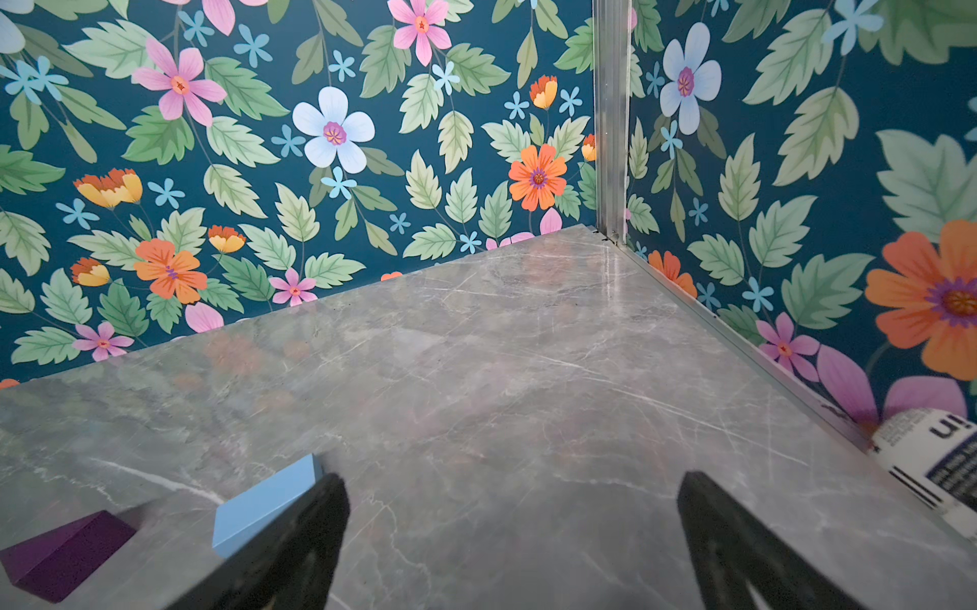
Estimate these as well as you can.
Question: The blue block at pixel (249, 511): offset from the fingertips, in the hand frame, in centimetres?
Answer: left by 17, then down by 13, then forward by 8

